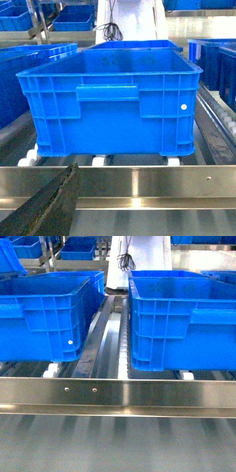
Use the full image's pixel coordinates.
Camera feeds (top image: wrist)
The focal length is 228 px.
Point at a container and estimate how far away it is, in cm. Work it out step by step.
Location: (110, 105)
Edge pixels: (27, 98), (195, 98)
Span in pixels = 195 - 27 = 168 px
Real span ≈ 29.6 cm
Depth = focal length * real span / span in pixels = 228 * 29.6 / 168 = 40.2 cm
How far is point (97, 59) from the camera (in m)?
0.789
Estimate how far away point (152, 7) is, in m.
1.548
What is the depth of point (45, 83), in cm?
37.9
